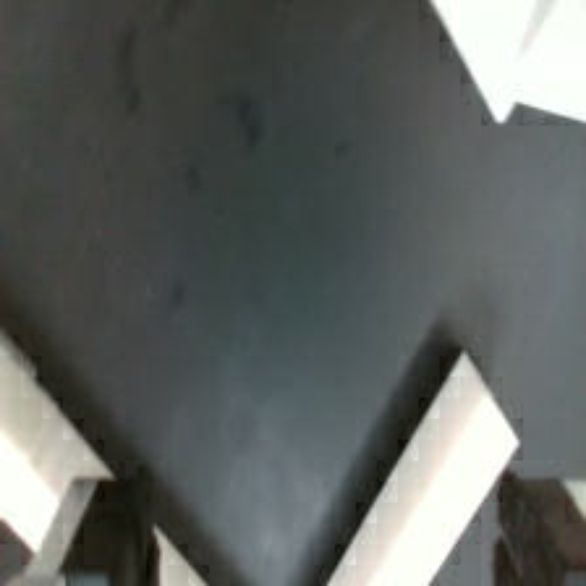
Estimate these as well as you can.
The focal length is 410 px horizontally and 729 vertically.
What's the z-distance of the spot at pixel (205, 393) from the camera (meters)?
Depth: 0.214 m.
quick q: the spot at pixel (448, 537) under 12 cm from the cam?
nope
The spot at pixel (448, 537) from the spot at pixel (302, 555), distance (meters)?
About 0.080 m, straight-line.
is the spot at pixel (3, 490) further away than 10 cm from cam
yep
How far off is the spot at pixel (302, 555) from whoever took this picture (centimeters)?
Depth: 23.3 cm.
